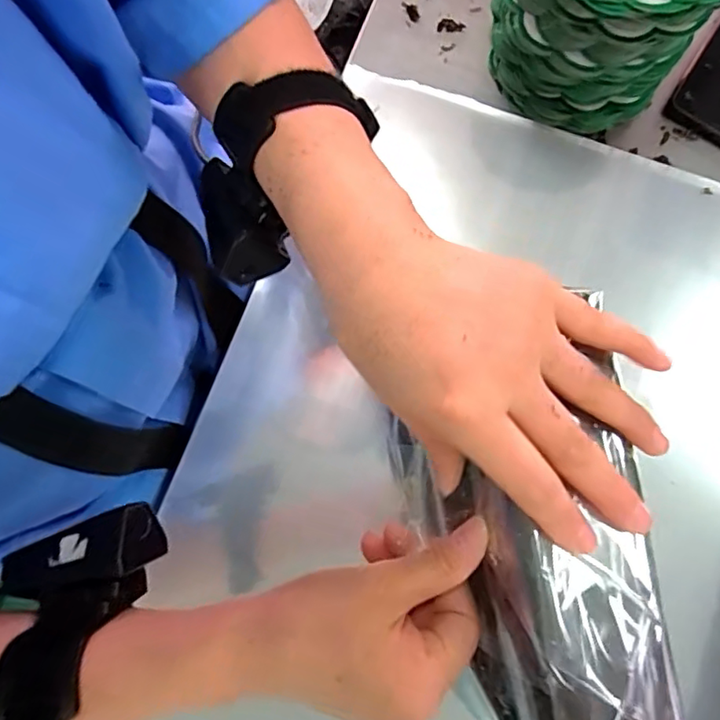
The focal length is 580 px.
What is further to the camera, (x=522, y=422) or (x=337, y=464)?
(x=337, y=464)

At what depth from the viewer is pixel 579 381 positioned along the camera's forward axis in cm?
22.4

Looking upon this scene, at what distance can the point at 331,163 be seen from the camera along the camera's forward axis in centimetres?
24.0

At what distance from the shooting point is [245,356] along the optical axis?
0.53m

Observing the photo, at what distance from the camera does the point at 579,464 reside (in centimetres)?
22.1

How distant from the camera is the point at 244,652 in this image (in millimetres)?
255

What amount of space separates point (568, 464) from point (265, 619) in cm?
14.2

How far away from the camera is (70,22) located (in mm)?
240

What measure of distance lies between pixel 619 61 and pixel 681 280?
179 mm

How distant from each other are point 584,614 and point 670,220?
1.060 feet

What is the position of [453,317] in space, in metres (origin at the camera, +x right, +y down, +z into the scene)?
(0.037, -0.017, 0.212)

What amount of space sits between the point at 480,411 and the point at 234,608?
143mm

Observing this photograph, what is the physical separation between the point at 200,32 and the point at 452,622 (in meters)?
0.29

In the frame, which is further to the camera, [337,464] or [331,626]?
[337,464]

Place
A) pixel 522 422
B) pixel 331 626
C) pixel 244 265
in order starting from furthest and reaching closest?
1. pixel 244 265
2. pixel 331 626
3. pixel 522 422

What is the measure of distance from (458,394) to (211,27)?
0.658 ft

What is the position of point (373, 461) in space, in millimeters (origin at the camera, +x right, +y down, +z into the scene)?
(30, 142, 859)

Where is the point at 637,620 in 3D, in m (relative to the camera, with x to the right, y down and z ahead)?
(0.116, 0.105, 0.233)

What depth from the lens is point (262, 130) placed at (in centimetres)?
24.9

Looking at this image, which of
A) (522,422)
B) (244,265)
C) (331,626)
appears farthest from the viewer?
(244,265)

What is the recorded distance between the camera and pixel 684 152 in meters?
0.42

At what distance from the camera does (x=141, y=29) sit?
0.27 metres
